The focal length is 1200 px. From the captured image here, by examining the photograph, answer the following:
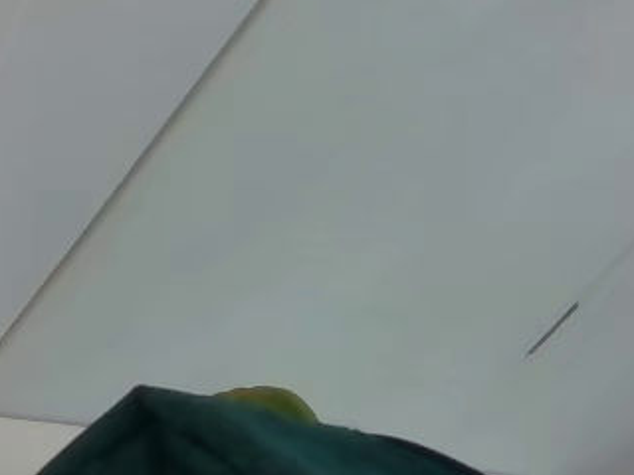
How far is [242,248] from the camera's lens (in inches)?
20.24

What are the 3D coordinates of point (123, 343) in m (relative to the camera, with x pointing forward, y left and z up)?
(0.516, 0.083, -0.046)

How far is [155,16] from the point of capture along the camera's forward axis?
40.0 cm

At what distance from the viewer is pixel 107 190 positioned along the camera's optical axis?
0.444 m

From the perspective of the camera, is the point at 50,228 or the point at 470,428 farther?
the point at 470,428

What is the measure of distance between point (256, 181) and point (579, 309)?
324 millimetres

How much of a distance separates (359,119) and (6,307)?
0.523 ft

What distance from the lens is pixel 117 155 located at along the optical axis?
0.435 metres

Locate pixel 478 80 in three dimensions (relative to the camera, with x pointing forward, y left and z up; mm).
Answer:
(521, -68, 67)

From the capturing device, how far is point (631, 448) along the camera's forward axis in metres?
0.992

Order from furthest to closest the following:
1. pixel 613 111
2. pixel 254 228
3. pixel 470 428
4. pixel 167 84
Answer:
pixel 470 428
pixel 613 111
pixel 254 228
pixel 167 84

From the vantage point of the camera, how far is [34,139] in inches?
16.05

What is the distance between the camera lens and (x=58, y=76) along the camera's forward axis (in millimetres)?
395

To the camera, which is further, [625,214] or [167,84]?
[625,214]

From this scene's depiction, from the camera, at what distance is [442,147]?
54.2 centimetres

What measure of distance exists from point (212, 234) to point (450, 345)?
0.766 ft

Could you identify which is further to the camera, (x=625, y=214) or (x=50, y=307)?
(x=625, y=214)

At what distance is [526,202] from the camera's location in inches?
24.27

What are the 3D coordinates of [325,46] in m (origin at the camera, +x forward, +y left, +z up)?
(0.455, -0.003, 0.071)

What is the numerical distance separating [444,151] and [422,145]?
0.017m

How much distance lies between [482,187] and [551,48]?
0.259 ft

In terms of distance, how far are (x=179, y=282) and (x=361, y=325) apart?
0.139m

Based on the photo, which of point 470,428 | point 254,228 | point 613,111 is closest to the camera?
point 254,228
